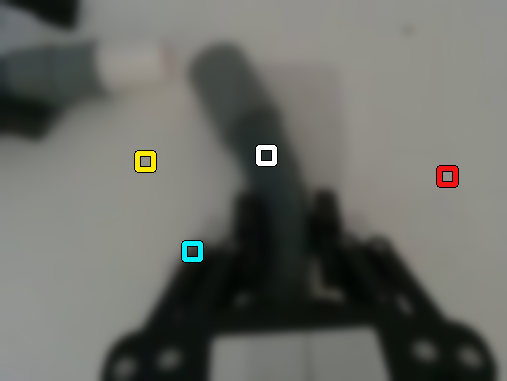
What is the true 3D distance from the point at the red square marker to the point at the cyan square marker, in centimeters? approx 9.7 cm
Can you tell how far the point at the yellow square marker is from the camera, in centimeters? Its depth is about 17.5 cm.
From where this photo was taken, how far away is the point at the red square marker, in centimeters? The depth is 16.1 cm.
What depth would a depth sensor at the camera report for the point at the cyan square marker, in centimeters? The point at the cyan square marker sits about 15.0 cm away.
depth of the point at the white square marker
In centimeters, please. About 16.4 cm.
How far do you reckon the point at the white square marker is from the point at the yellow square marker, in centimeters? About 4.9 cm apart.
